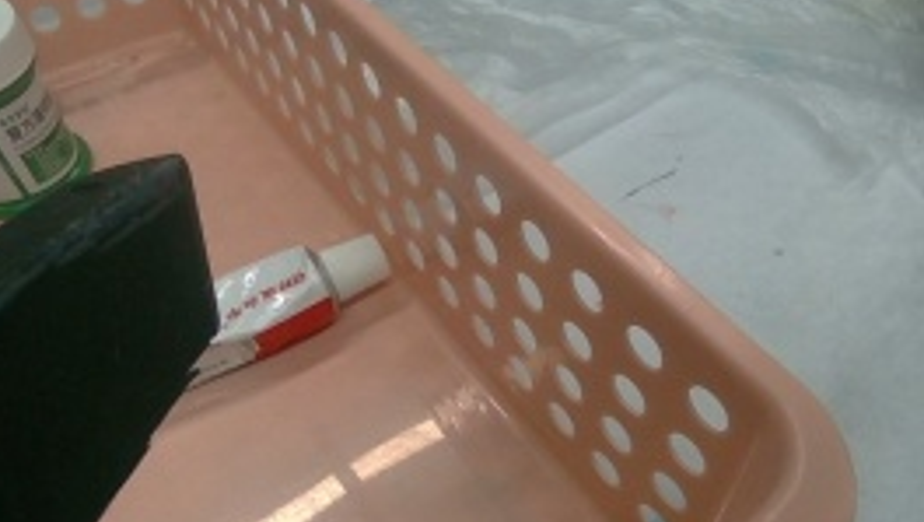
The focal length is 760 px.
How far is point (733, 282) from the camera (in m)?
0.23
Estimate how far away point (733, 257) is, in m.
0.24
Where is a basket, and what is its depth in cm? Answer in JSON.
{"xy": [526, 464], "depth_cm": 18.7}
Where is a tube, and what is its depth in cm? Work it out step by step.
Position in the image: (285, 296)
Endpoints: (261, 259), (296, 343)
Apparent size = sqrt((296 - 261)^2 + (343 - 259)^2) = 91 px
Physical size ≈ 2.4 cm
Depth = focal length * physical size / apparent size = 760 * 2.4 / 91 = 20.0 cm
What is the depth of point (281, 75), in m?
0.23
